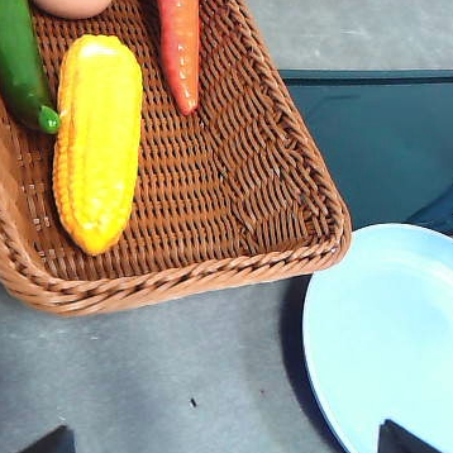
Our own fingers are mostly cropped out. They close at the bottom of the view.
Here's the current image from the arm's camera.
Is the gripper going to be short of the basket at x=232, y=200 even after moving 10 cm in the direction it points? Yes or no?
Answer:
Yes
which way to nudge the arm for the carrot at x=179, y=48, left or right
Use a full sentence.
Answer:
With respect to the fingers, the carrot at x=179, y=48 is located on the left.
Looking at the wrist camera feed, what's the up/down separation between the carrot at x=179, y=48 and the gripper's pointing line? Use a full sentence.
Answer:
The vertical component of the carrot at x=179, y=48's offset from the gripper axis, in the wrist image, is 9 cm up.
